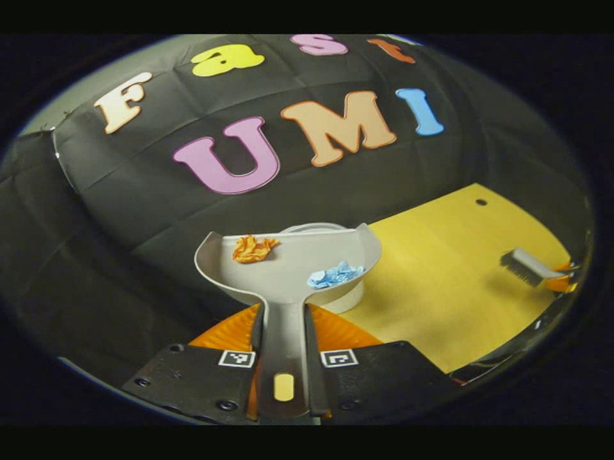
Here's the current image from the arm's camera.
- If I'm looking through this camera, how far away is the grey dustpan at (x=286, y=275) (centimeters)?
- It's about 18.5 centimeters away.
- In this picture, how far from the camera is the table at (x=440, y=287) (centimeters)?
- That's 29.5 centimeters.
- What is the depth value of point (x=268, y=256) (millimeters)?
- 204 millimeters or so.
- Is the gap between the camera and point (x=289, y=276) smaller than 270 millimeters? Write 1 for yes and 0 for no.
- 1
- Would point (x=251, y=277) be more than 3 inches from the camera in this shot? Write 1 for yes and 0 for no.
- 1
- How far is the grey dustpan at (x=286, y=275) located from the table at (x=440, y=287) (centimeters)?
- It comes to 28.9 centimeters.
